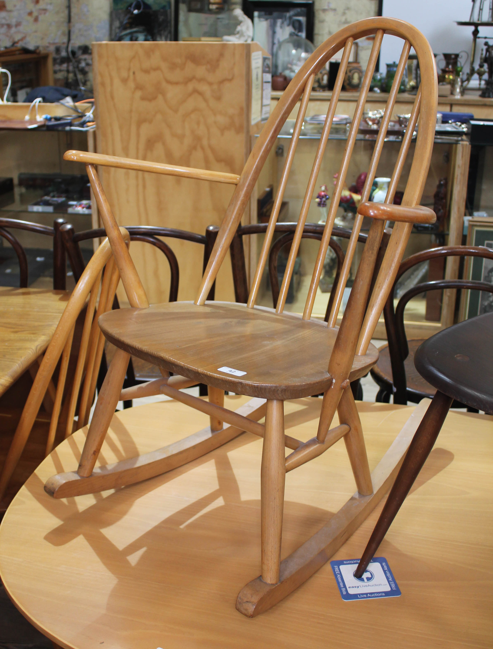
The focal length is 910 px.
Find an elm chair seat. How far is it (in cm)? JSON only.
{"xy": [233, 346], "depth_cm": 142.1}
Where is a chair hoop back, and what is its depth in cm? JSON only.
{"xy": [273, 132], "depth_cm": 169.5}
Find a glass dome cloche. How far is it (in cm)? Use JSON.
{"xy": [292, 55], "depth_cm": 416.5}
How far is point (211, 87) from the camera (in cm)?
253.8
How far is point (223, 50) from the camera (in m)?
2.504
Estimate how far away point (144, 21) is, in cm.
459.9
